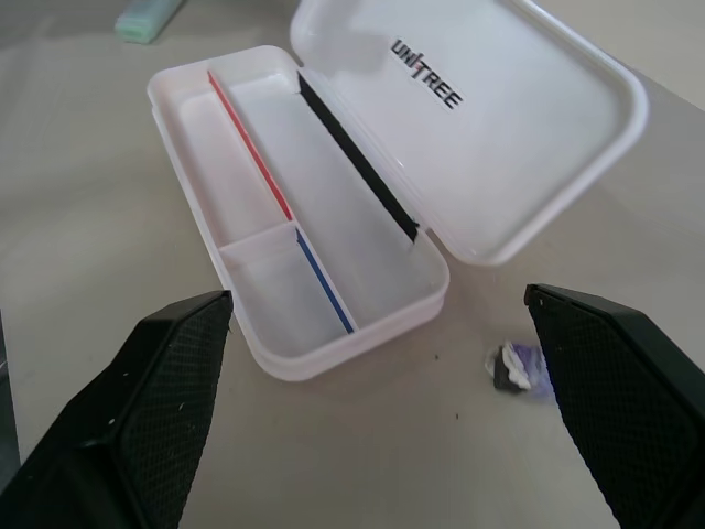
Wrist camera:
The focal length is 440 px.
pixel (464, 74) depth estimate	18 cm
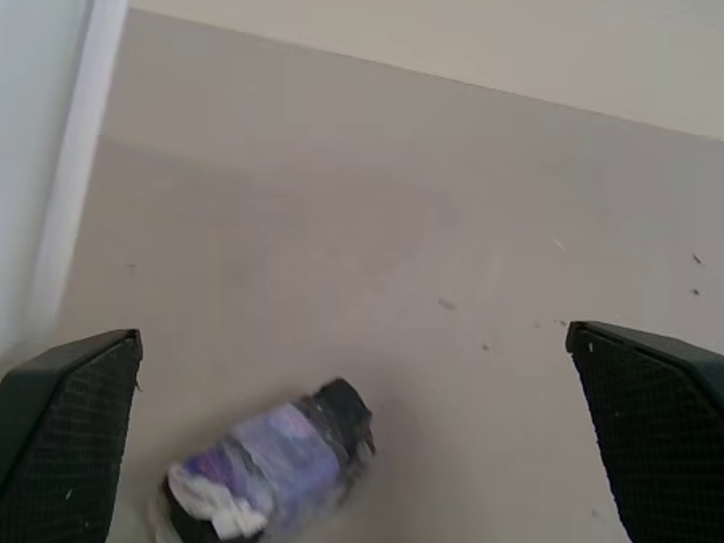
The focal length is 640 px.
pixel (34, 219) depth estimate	9 cm
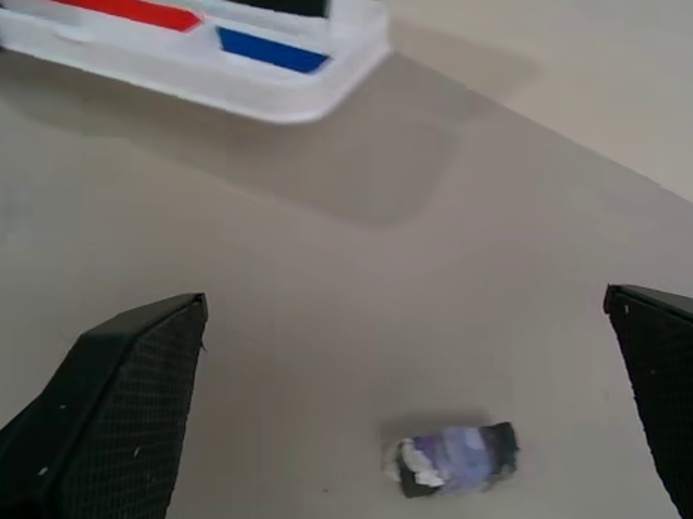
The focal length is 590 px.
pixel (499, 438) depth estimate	19 cm
